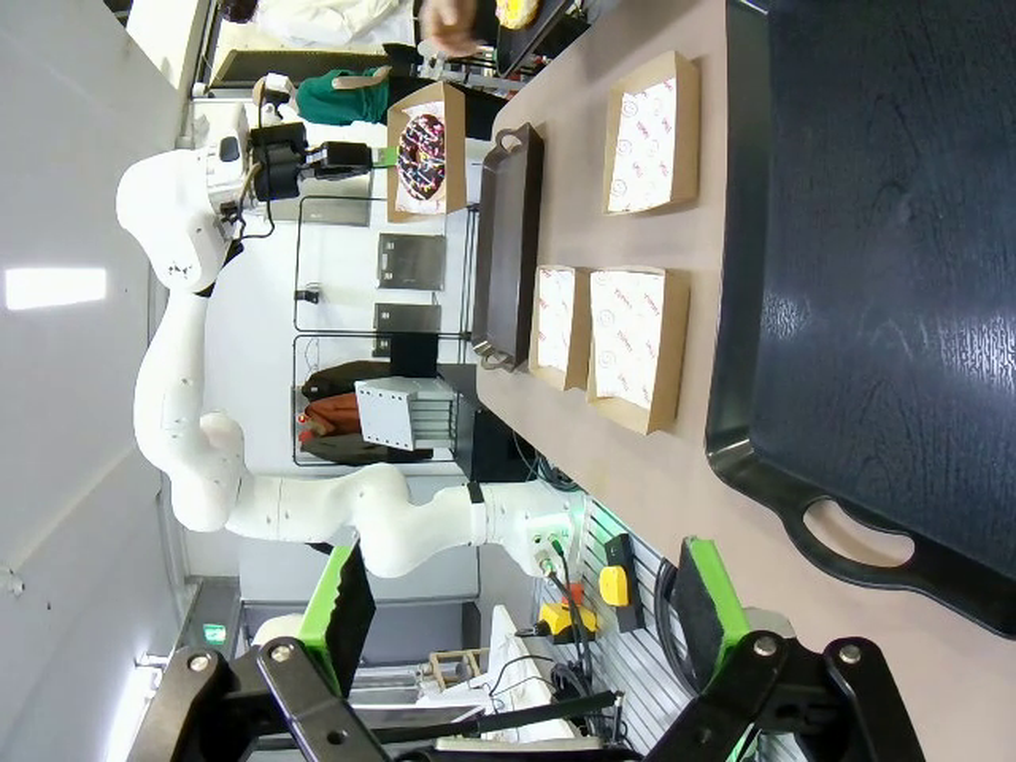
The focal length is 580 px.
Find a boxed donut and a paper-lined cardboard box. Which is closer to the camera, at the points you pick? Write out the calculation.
Boxed donut: pixel (429, 118), depth ≈ 54.0 cm
Paper-lined cardboard box: pixel (565, 340), depth ≈ 71.2 cm
Comparison: 54.0 < 71.2
Answer: boxed donut
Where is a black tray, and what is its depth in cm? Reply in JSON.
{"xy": [865, 365], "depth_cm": 28.9}
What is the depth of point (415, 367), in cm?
249.5
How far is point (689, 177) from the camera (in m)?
0.452
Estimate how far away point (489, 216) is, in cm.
107.0
